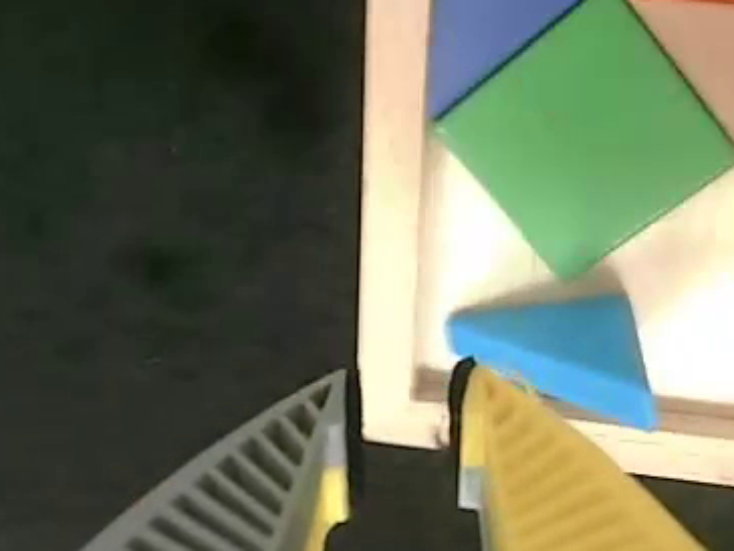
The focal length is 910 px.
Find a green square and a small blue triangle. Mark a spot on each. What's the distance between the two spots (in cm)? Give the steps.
Green square: pixel (589, 136), depth ≈ 15.2 cm
Small blue triangle: pixel (575, 348), depth ≈ 15.9 cm
Offset in the image plane ≈ 3.6 cm
Depth offset = 15.9 − 15.2 = 0.7 cm
Total distance = √(offset in the image plane² + depth offset²) = √(3.6² + 0.7²) = 3.7 cm
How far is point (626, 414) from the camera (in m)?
0.16
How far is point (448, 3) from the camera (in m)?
0.15
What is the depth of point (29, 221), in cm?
17.3
